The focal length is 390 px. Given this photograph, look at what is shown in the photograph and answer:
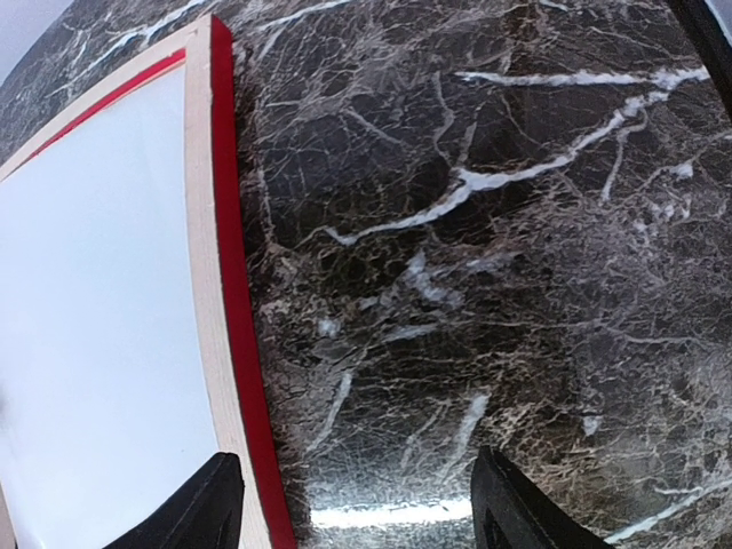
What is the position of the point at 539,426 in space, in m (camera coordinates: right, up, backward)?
(0.069, -0.056, -0.129)

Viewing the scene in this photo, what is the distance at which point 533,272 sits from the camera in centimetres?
13.2

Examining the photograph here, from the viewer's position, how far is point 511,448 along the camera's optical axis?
131 mm

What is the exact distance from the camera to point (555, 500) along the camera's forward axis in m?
0.124

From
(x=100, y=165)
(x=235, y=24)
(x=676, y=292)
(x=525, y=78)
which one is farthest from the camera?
(x=100, y=165)

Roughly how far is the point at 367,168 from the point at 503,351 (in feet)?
0.288

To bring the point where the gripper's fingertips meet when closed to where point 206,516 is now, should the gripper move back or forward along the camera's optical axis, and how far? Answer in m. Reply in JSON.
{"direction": "back", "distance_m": 0.023}

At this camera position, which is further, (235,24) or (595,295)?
(235,24)

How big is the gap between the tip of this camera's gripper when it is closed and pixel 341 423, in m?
0.060

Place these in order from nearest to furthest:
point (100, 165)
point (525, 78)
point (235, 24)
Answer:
point (525, 78), point (235, 24), point (100, 165)

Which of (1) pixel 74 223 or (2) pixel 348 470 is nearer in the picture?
(2) pixel 348 470

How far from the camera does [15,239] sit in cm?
23.7

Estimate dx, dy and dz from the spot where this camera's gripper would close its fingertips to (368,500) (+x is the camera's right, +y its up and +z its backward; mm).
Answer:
(5, -44, -55)

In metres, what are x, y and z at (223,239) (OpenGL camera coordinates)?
(-0.054, 0.015, -0.155)

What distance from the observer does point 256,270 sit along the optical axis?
167 millimetres

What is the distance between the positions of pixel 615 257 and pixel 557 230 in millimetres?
25

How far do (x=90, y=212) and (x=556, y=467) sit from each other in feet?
0.902

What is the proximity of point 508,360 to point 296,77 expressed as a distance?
152 millimetres

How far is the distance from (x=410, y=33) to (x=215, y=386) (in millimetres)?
172

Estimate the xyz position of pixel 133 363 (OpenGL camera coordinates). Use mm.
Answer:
(-122, -48, -189)

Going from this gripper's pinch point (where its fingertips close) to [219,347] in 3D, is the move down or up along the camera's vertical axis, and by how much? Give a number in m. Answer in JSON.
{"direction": "up", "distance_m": 0.023}

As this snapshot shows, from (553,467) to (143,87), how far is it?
10.99 inches

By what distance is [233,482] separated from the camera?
0.089 m

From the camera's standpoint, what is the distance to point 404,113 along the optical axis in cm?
14.9

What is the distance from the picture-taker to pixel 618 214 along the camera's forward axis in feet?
0.399

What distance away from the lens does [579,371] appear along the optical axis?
12.5cm

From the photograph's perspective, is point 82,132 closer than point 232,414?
No
